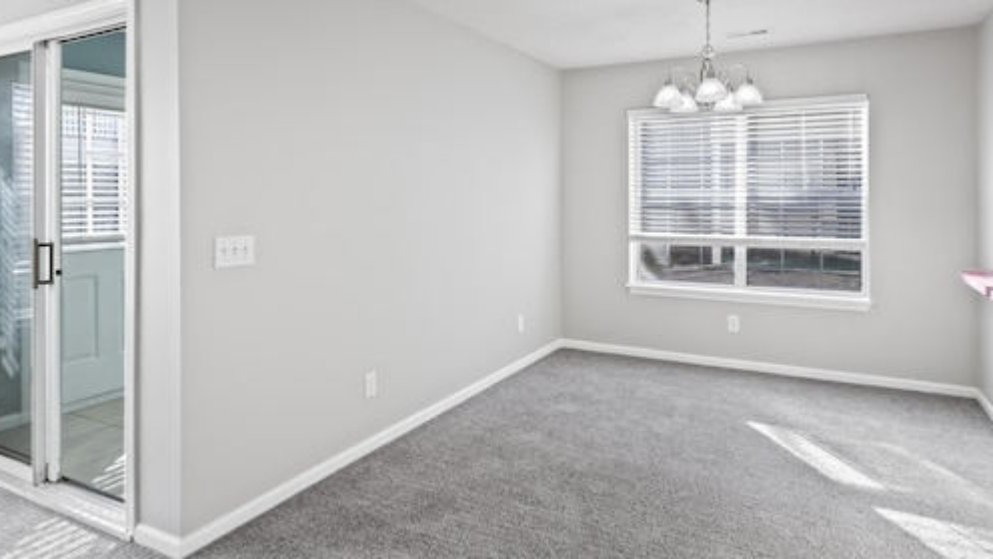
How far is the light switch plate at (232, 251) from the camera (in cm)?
248.6
